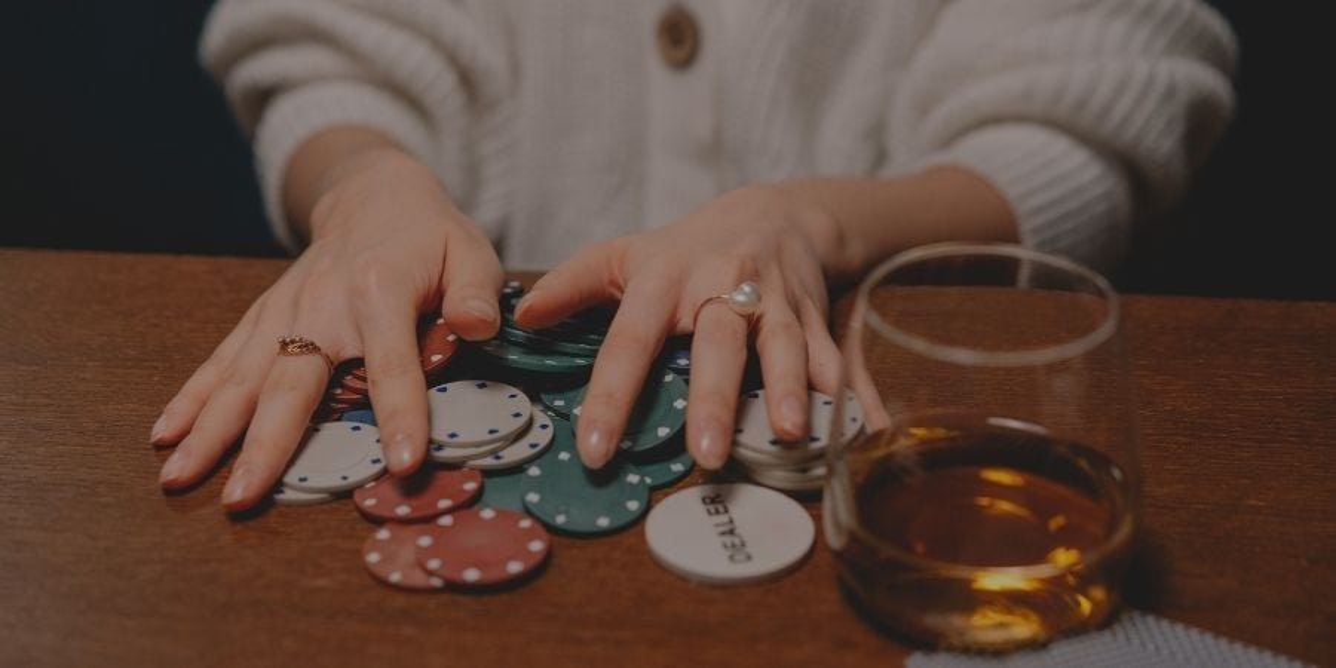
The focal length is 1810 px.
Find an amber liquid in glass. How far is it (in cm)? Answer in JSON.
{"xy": [984, 535], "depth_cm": 47.6}
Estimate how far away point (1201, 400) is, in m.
0.617
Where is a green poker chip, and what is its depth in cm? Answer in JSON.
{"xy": [582, 492], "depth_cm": 55.3}
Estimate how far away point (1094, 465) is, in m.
0.482
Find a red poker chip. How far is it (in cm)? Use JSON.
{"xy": [483, 547], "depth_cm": 52.3}
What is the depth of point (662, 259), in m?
0.636
